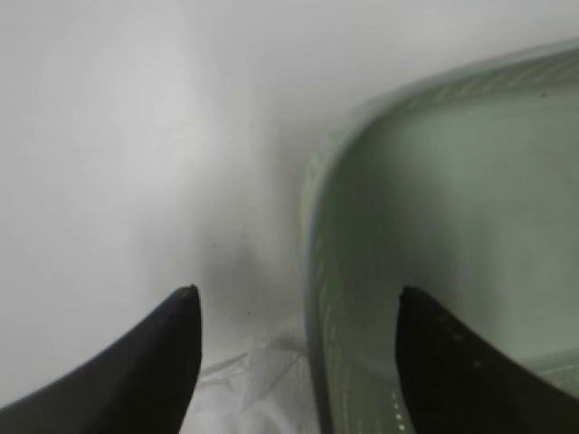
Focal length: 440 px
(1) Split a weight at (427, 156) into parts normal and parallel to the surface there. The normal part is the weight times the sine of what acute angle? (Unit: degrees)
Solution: 86
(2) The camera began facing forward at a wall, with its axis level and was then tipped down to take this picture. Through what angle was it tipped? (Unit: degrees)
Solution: 77
